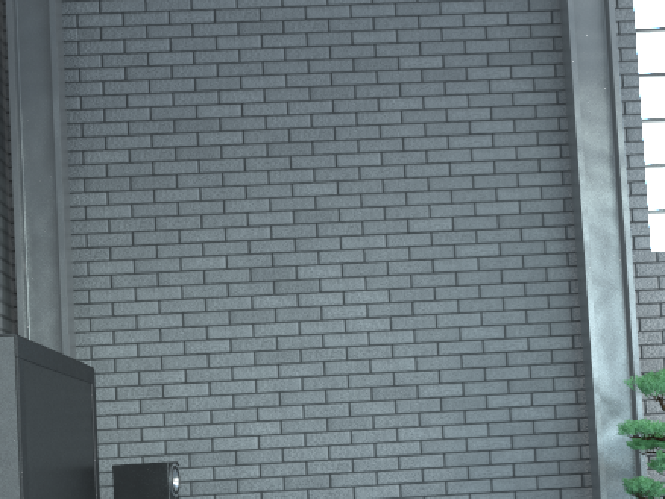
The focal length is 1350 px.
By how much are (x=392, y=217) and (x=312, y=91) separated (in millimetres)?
780

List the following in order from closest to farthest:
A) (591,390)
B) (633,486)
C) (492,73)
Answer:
(633,486) → (591,390) → (492,73)

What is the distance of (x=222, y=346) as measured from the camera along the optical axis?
6897 mm

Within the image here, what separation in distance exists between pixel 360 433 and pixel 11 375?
3.32 meters

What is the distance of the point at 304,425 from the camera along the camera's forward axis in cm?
684

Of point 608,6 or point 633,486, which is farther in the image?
point 608,6

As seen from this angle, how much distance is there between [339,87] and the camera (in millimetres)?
7122

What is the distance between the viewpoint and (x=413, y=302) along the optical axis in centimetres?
695

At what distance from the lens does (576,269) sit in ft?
22.9

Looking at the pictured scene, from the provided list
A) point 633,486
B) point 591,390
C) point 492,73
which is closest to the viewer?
point 633,486

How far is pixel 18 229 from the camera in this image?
667 cm

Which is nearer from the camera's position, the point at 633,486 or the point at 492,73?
the point at 633,486

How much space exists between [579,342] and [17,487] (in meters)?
3.89

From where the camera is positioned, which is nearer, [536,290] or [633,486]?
[633,486]

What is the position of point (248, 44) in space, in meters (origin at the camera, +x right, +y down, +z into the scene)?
(-0.44, -1.06, 7.15)

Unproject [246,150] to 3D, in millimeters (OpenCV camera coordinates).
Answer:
(-441, -506, 7058)

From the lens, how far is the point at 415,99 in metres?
7.12

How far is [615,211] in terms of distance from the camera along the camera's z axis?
6825mm

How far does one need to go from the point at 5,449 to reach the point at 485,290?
12.1ft

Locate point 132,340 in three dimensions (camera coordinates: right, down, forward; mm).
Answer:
(-1016, 467, 6894)

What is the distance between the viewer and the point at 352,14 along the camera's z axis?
23.6 ft

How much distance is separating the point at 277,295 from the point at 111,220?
93cm

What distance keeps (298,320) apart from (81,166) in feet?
4.49
